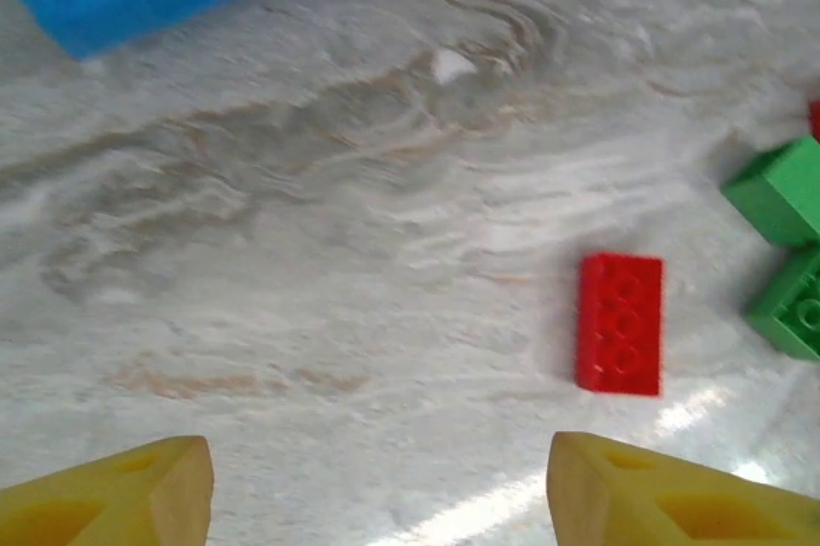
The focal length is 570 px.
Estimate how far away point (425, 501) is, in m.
0.27
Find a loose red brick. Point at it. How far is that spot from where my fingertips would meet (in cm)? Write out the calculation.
Where the fingertips would meet: pixel (377, 466), depth: about 9.3 cm
Loose red brick: pixel (620, 324), depth: about 26.1 cm
Forward = object depth - fingertip depth = 26.1 - 9.3 = 16.8 cm
Right of the fingertips: about 11.4 cm
Down from the fingertips: about -0.2 cm
Straight-line distance = sqrt(forward^2 + right^2 + down^2) = sqrt(16.8^2 + 11.4^2 + (-0.2)^2) = 20.3 cm
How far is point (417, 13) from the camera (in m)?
0.29
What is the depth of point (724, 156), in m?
0.29
